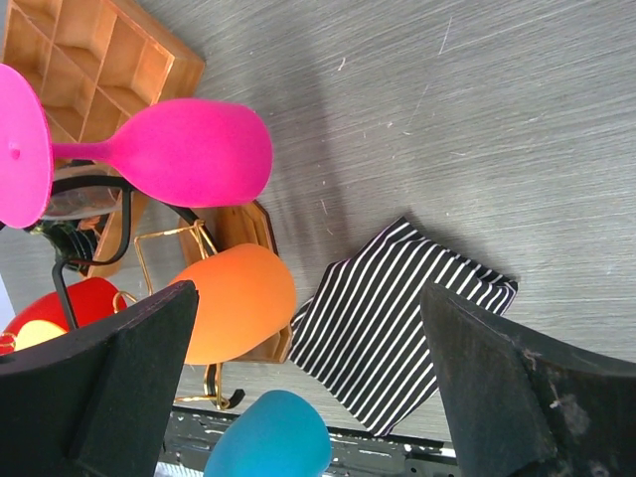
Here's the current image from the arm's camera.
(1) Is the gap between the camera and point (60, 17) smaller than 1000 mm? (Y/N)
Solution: Y
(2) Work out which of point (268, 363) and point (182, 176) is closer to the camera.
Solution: point (182, 176)
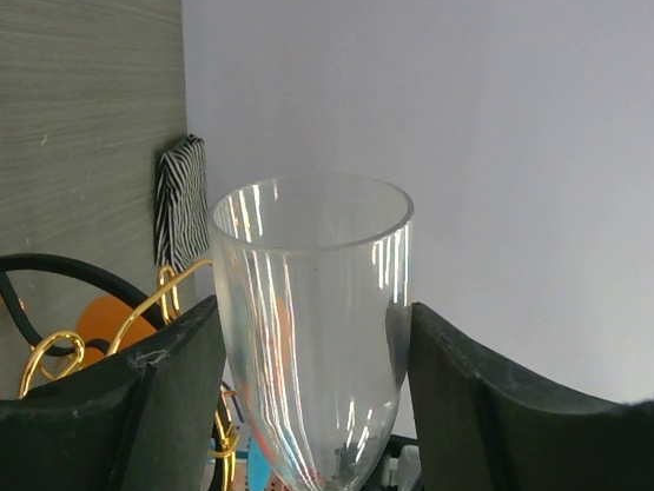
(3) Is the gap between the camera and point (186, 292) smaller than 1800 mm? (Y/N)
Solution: Y
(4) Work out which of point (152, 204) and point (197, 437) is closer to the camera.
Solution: point (197, 437)
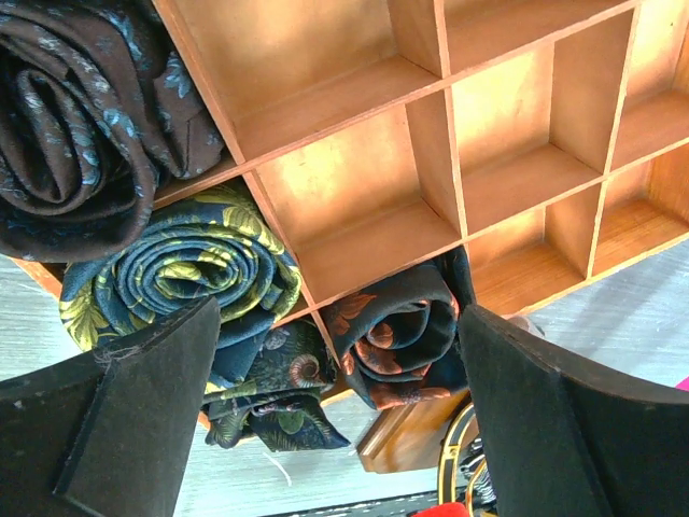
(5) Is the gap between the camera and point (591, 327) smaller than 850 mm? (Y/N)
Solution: Y
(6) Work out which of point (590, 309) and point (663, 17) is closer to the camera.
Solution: point (663, 17)
